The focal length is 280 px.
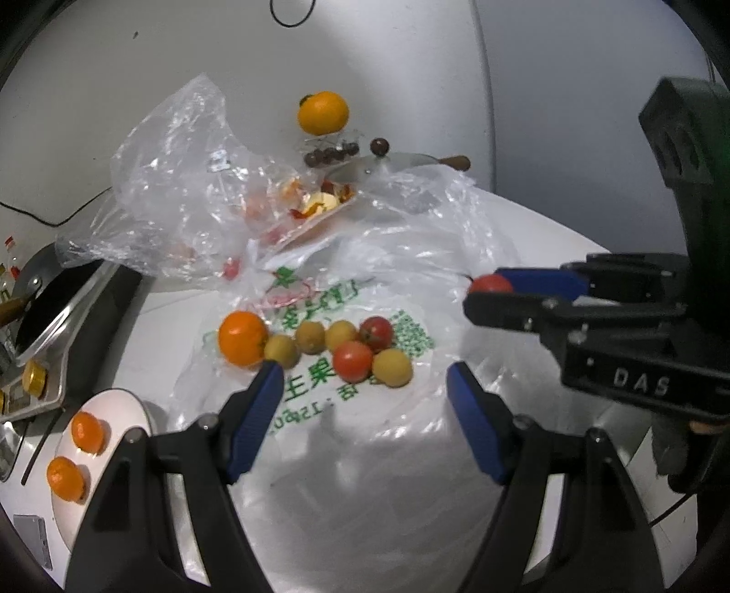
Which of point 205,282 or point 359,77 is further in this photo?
point 359,77

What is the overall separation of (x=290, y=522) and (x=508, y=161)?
0.673 meters

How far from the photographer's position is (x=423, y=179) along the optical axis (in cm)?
23.9

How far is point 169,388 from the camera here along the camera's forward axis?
0.205 metres

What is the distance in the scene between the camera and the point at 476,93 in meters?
0.619

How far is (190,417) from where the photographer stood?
16.8 cm

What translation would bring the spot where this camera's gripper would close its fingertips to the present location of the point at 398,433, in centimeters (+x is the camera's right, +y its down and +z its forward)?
(2.2, 4.9, 2.4)

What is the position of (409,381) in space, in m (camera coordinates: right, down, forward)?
(0.032, 0.059, 0.183)

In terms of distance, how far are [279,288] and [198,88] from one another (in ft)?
0.958

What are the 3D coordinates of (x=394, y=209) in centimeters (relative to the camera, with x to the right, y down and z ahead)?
(2.7, -7.3, 23.1)

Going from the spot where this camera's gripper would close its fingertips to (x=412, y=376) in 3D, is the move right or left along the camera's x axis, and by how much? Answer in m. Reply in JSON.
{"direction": "right", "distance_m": 0.034}

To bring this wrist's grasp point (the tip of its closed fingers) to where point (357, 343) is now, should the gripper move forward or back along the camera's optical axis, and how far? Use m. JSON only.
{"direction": "forward", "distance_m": 0.055}

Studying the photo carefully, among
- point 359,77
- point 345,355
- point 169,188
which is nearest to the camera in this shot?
point 345,355

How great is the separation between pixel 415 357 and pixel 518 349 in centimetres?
7.9

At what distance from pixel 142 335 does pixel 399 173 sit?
36.7cm

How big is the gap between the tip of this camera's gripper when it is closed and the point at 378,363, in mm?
50

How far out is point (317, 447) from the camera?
0.154 metres

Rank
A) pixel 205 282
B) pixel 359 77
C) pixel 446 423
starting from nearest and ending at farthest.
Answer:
pixel 446 423, pixel 205 282, pixel 359 77

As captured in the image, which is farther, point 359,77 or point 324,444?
point 359,77

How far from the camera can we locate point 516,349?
0.181 meters

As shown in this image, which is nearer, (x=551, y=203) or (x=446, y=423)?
(x=446, y=423)

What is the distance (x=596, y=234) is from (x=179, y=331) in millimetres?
683

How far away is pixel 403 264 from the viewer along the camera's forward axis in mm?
258

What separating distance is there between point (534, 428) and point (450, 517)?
8.5 centimetres

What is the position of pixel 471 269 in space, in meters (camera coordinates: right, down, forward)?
(0.084, -0.019, 0.204)

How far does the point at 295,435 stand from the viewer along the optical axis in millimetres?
162

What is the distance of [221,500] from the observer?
4.5 centimetres
